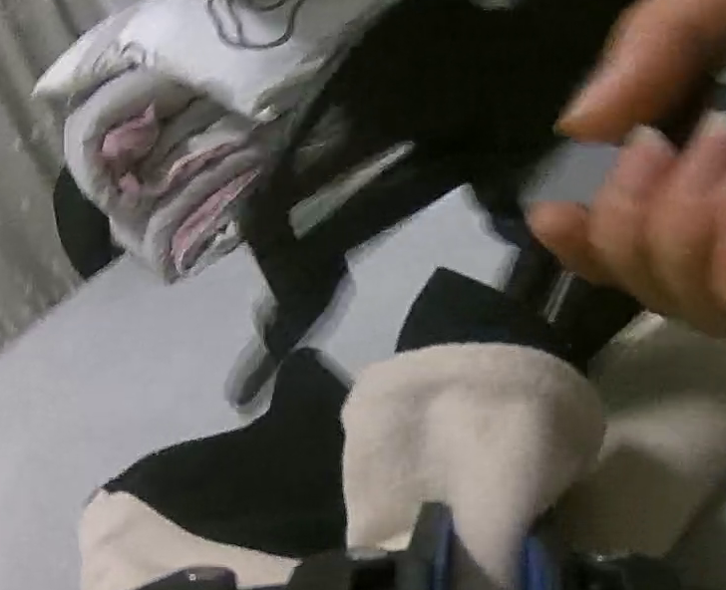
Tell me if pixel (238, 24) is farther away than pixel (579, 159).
Yes.
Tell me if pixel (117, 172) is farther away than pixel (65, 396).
Yes.
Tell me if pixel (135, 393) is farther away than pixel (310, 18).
No.
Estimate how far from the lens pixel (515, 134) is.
Somewhere near 6.8 in.
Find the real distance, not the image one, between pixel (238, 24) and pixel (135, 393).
Around 19.7 in, point to point.
